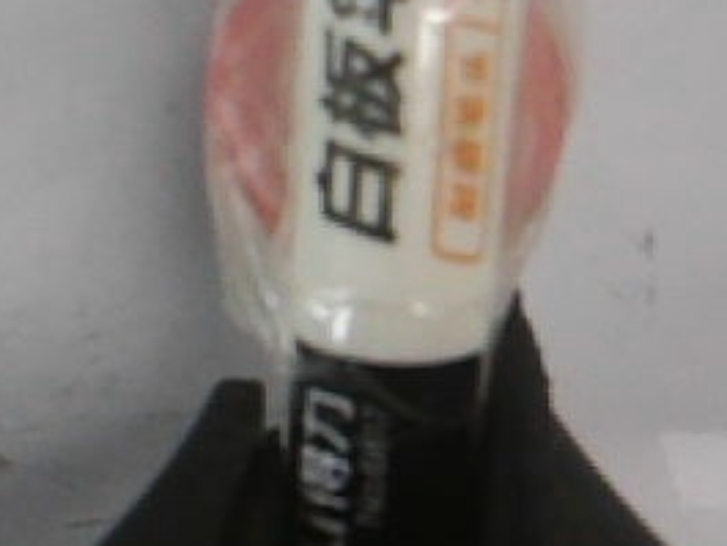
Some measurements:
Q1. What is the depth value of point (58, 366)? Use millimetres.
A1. Approximately 145mm

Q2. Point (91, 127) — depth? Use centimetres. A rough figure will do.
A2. Approximately 13cm

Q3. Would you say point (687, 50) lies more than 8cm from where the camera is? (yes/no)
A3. Yes

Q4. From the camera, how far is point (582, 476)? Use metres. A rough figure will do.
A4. Approximately 0.10m

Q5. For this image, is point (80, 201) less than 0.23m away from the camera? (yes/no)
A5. Yes

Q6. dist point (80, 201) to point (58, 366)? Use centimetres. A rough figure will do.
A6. Approximately 2cm

